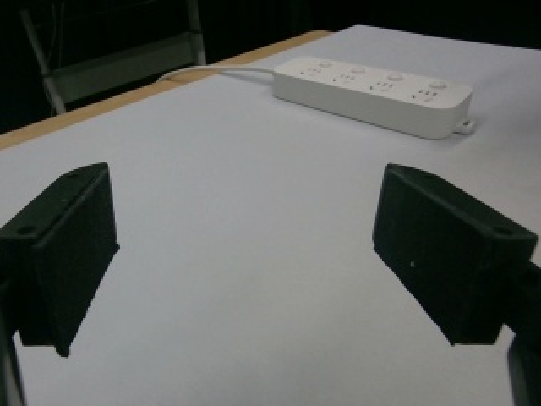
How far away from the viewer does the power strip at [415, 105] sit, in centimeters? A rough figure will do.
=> about 33 cm
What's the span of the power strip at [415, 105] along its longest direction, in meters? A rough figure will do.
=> about 0.20 m
